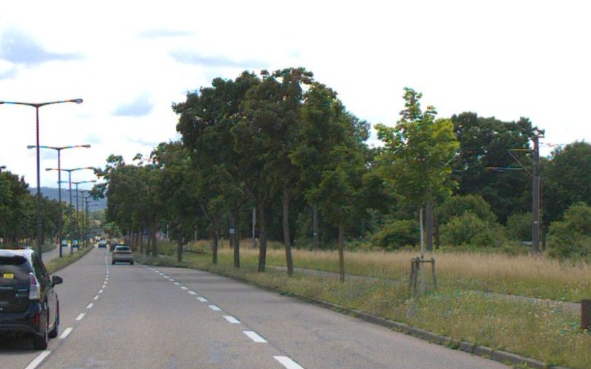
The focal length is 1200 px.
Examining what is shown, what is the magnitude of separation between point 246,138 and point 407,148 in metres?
22.5

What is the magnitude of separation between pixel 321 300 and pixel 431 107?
847 centimetres

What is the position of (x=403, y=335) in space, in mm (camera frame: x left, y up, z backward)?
(-2124, -2852, -23867)

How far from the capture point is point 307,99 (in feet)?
175

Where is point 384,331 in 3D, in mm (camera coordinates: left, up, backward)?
(-1840, -2897, -24912)

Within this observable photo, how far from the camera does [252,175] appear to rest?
64.3 metres

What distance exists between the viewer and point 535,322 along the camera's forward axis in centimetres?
2020

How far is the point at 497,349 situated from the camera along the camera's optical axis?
773 inches

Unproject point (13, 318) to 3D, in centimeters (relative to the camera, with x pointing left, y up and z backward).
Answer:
(422, -190, -1763)

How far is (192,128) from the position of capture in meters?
68.7

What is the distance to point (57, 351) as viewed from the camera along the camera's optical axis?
18387mm

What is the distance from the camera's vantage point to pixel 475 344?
20694 millimetres

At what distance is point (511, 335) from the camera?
66.0ft

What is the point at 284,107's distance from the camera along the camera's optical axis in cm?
5446
